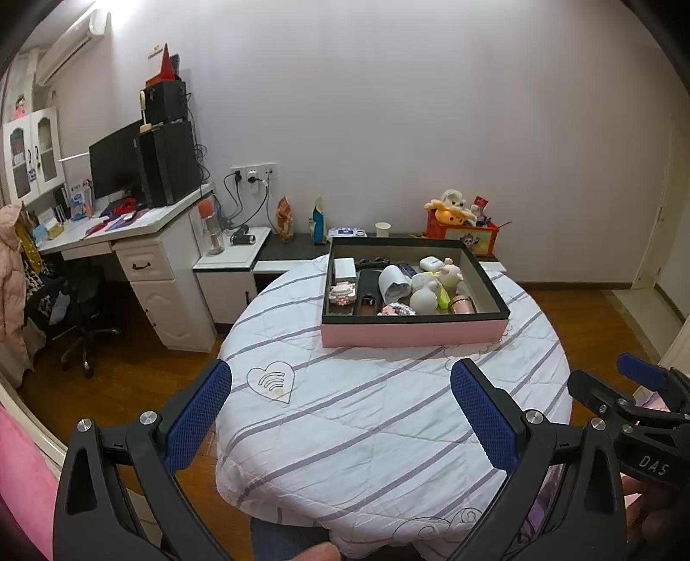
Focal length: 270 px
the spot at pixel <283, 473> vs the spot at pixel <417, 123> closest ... the spot at pixel <283, 473>
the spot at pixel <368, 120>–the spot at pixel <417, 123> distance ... 9.4in
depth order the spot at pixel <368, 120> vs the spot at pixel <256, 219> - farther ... the spot at pixel <256, 219>
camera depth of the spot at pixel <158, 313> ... 42.2in
